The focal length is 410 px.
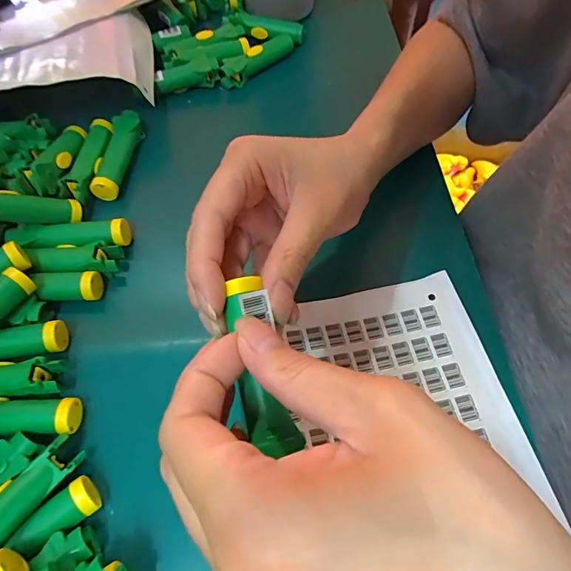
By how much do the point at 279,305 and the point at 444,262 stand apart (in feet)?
0.632

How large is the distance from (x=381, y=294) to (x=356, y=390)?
168 millimetres

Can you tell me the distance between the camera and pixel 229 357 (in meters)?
0.150

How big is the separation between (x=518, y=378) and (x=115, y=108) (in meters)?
0.360

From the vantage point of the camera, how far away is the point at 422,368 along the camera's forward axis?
25.8cm

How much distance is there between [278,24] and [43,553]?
445 millimetres

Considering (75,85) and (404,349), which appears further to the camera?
(75,85)

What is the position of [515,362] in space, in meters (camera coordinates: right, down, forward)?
(0.154, 0.051, 0.276)

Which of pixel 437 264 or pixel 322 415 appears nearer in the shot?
pixel 322 415

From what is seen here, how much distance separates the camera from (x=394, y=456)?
0.339 ft

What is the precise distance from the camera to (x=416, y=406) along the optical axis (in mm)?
113

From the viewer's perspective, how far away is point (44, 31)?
42.3 cm

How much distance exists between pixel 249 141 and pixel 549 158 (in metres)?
0.155

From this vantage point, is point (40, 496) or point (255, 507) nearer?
point (255, 507)

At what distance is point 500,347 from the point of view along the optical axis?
0.290 metres

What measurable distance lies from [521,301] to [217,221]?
0.210 meters

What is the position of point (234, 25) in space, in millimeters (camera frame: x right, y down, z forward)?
(-48, -247, 394)

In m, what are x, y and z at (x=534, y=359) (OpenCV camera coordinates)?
(0.157, 0.047, 0.262)

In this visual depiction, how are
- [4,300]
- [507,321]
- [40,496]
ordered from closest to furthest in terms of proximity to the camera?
[40,496], [4,300], [507,321]

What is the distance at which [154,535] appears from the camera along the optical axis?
0.764 ft

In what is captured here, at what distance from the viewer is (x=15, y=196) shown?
278 mm

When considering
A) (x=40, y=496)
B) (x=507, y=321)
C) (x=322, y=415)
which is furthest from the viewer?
(x=507, y=321)

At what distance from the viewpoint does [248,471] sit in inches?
4.01
